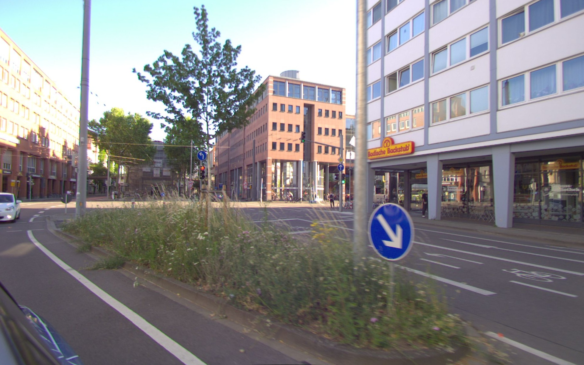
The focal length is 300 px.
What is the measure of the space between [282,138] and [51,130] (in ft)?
155

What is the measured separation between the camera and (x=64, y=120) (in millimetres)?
67466

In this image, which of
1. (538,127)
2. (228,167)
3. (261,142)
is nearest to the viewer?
(538,127)

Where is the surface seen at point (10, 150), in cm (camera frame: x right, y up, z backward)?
(-4057, 440, -4445)

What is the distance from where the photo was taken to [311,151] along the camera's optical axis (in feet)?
175

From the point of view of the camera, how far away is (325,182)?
196 ft

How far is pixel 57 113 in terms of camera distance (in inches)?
2459

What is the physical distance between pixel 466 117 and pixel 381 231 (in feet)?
26.2

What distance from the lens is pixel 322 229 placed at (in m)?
12.4

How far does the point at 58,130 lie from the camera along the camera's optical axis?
209ft

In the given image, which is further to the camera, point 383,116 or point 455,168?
point 383,116

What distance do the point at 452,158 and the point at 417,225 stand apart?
191 inches

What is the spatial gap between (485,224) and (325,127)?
40666 mm

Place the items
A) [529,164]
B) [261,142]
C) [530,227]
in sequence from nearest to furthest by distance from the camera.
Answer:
1. [530,227]
2. [529,164]
3. [261,142]

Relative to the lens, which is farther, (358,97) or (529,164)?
(529,164)

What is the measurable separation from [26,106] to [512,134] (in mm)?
63013

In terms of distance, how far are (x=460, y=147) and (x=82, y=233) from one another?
16.6 meters

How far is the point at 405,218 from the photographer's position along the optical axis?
693 inches

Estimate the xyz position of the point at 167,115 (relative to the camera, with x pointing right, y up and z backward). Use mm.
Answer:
(-2922, 1561, -7360)

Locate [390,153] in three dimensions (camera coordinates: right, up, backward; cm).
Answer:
(677, 181, -1994)

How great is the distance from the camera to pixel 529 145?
42.7 feet

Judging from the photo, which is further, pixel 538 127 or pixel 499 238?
pixel 538 127

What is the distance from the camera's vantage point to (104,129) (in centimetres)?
5735
